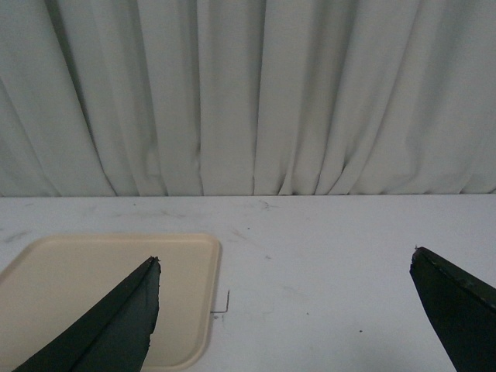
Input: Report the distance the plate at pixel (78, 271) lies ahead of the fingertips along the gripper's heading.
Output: 0.251 m
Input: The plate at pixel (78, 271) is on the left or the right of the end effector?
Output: left
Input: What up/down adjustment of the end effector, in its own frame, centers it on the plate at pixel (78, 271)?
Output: 0.259 m down
